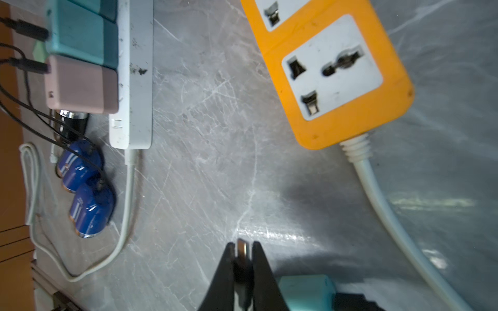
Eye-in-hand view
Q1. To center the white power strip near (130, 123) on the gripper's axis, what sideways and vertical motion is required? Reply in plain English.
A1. Aligning the claw with the white power strip near (130, 123) in gripper coordinates takes 11.5 centimetres left and 3.3 centimetres up.

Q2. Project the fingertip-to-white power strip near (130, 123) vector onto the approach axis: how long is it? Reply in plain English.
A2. The white power strip near (130, 123) lies ahead of the gripper tips, along the gripper axis, by 10.6 centimetres.

